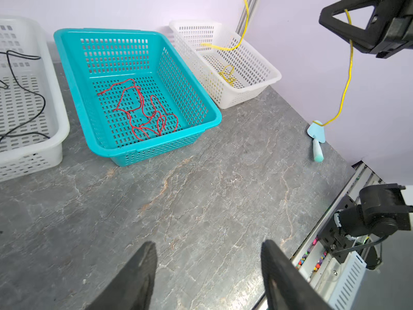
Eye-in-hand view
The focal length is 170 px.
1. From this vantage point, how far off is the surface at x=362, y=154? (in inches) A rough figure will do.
25
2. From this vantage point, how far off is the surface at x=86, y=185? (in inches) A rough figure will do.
13
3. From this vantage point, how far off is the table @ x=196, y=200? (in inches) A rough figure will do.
15
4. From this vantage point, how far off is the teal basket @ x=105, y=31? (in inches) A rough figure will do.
17
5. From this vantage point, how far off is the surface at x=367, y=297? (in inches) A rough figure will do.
15
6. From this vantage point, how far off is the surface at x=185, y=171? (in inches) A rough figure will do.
16
